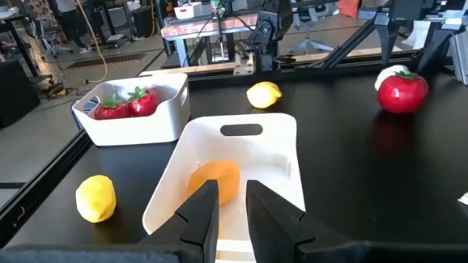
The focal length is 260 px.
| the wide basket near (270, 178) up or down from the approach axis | down |
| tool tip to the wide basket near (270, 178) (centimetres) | 25.5 |
